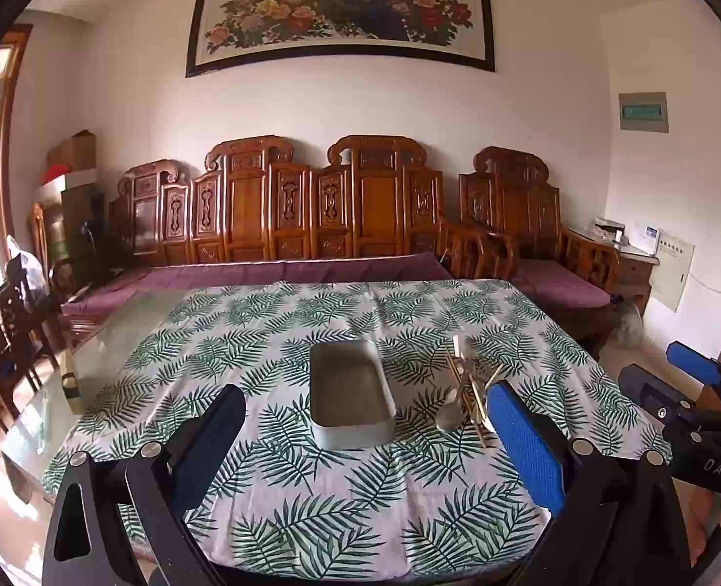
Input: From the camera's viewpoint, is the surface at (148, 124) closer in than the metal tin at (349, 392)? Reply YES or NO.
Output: NO
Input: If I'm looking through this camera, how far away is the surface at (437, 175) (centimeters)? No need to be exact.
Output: 150 cm
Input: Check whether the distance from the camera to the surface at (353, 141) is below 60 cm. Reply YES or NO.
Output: NO
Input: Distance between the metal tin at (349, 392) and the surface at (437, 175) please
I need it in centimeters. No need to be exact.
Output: 135 cm
